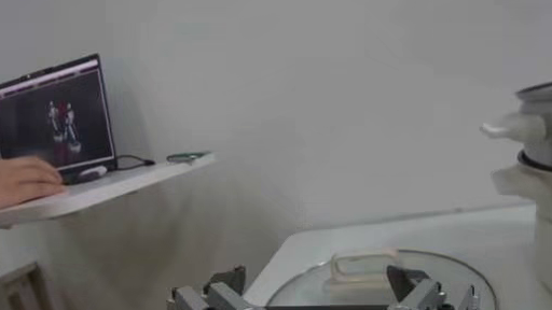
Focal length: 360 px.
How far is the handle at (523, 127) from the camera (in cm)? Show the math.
Real size ≈ 5.7 cm
Edge pixels: (487, 122), (546, 131)
Size in pixels = √((546 - 487)² + (131 - 122)²) = 60 px
Distance = focal length · real size / size in pixels = 360 · 5.7 / 60 = 34.2 cm
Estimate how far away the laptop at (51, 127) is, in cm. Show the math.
Real size ≈ 23.6 cm
Edge pixels: (40, 70), (60, 173)
Size in pixels = √((60 - 40)² + (173 - 70)²) = 105 px
Distance = focal length · real size / size in pixels = 360 · 23.6 / 105 = 80.9 cm
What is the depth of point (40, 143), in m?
0.824
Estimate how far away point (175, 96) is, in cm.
78.5
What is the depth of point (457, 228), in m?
0.611
